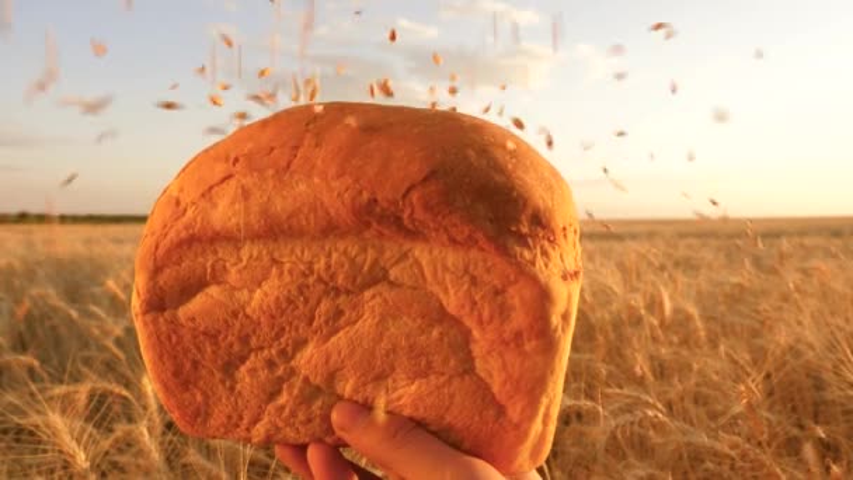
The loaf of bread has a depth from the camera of 51 cm.
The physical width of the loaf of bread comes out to 20 cm.
